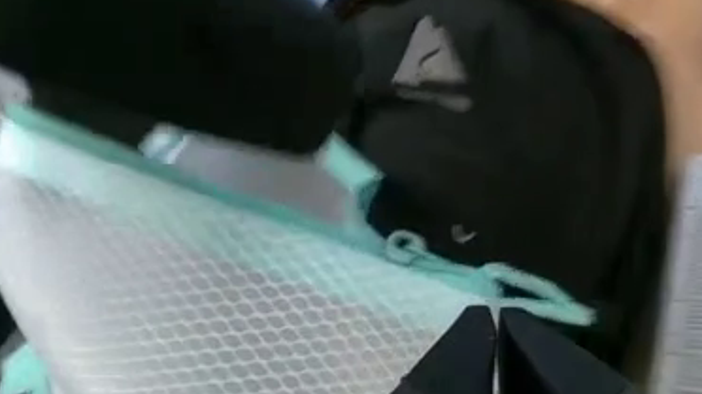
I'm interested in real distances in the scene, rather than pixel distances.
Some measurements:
* **direct distance point (x=248, y=46)–point (x=601, y=34):** 7 inches
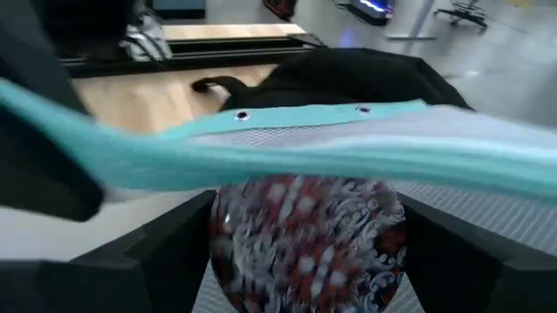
* **direct distance point (x=238, y=89)–point (x=268, y=14):** 113 inches
